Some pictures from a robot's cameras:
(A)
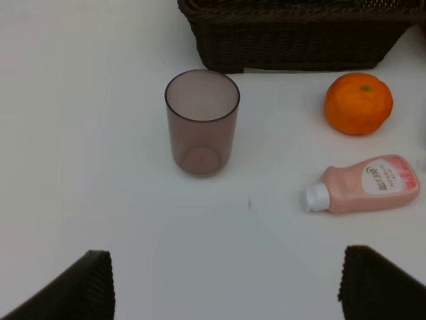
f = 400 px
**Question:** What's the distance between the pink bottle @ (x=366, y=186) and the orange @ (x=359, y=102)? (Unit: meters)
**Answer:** 0.103 m

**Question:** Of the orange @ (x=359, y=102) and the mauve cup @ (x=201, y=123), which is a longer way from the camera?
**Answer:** the orange

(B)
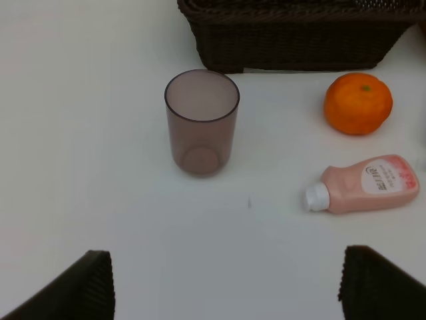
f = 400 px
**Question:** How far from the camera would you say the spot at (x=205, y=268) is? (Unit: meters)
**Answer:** 0.383 m

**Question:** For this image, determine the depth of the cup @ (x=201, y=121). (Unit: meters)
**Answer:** 0.357 m

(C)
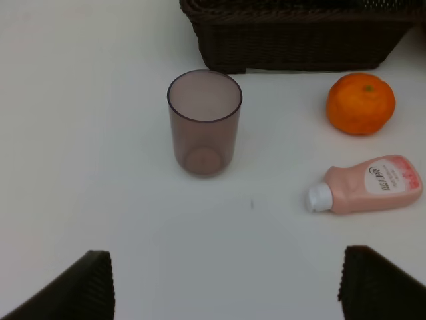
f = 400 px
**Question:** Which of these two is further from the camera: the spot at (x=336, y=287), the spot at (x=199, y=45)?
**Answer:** the spot at (x=199, y=45)

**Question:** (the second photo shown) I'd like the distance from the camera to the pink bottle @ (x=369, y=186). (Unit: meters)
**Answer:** 0.403 m

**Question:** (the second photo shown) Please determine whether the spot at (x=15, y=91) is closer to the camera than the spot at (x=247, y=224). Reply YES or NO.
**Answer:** NO

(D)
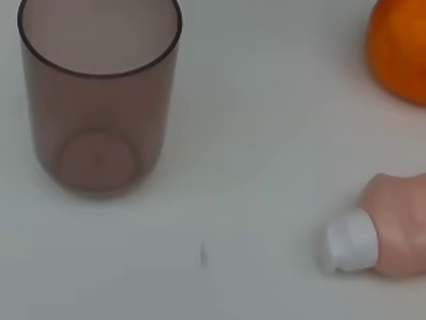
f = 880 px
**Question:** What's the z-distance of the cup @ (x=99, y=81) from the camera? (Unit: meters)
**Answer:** 0.357 m

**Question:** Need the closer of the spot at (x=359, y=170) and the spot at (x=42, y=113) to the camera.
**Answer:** the spot at (x=42, y=113)

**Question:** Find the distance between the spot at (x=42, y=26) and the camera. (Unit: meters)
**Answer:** 0.393 m

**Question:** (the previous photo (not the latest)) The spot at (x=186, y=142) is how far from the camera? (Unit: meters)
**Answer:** 0.389 m

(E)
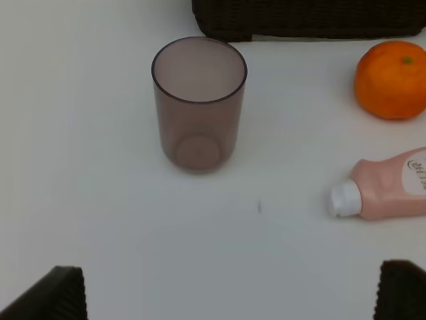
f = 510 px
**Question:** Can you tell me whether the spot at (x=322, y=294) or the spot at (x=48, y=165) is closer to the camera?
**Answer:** the spot at (x=322, y=294)

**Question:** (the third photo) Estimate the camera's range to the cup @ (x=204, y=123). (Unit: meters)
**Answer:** 0.357 m

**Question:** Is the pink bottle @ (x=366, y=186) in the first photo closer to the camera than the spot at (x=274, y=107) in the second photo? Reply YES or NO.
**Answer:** YES

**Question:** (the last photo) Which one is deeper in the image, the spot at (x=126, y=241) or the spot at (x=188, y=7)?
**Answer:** the spot at (x=188, y=7)

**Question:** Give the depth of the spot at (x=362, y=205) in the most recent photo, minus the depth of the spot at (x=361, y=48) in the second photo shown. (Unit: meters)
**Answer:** -0.111 m

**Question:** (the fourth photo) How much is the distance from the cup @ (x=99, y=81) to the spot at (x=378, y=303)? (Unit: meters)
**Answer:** 0.169 m

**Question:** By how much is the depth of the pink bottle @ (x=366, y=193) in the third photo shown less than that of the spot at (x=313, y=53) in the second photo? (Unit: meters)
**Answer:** 0.114 m

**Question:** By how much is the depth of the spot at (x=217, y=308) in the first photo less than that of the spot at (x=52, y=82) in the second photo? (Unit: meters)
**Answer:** 0.163 m

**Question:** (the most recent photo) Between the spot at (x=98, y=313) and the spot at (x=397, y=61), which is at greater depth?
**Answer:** the spot at (x=397, y=61)

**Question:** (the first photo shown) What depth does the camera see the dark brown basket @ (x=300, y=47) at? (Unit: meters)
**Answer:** 0.502 m

